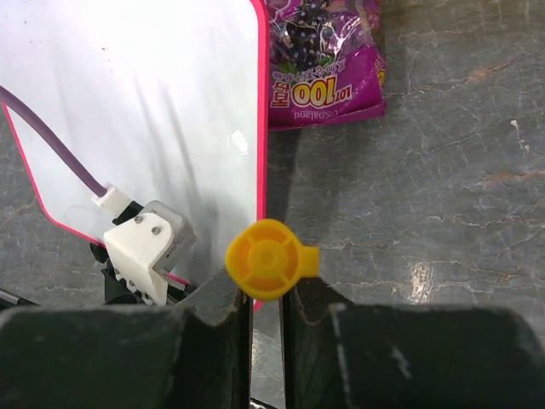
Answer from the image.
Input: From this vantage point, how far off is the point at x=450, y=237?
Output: 31 cm
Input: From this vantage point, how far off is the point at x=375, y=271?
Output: 33 cm
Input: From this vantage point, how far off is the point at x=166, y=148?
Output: 28 cm
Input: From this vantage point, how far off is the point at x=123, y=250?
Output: 22 cm
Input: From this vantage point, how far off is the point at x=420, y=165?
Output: 32 cm
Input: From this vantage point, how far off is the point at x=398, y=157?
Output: 33 cm
